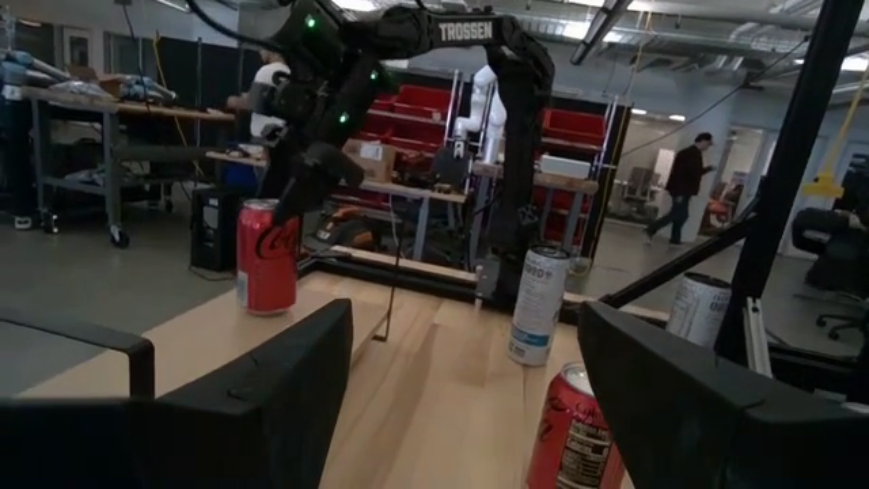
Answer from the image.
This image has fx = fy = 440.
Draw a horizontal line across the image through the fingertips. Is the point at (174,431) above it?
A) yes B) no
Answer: B
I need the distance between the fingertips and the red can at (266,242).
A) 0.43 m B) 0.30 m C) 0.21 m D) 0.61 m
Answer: A
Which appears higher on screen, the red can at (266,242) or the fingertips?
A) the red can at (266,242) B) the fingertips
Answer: A
